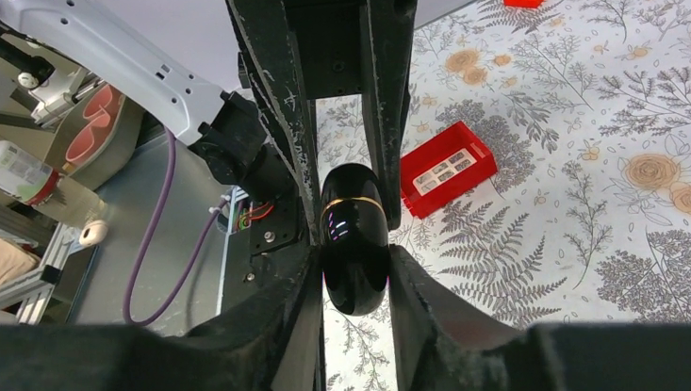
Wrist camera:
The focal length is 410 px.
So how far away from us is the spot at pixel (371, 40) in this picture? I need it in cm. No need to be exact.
14 cm.
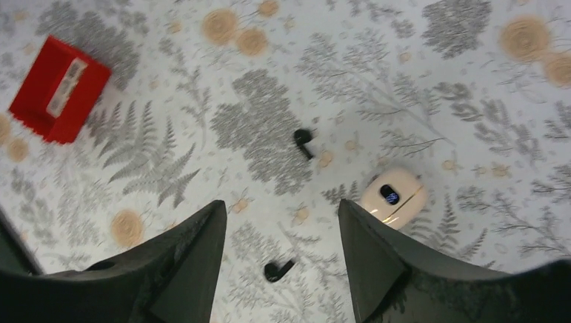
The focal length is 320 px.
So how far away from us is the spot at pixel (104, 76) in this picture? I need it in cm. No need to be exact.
35 cm.
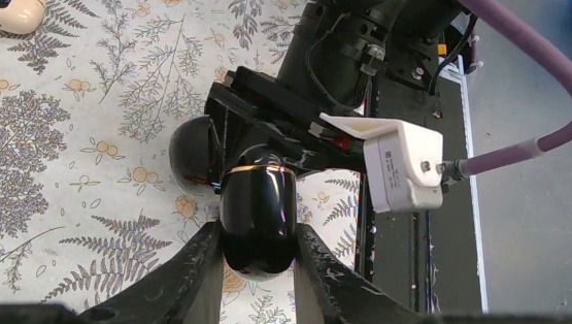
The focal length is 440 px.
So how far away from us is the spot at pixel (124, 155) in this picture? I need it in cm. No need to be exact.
35 cm.
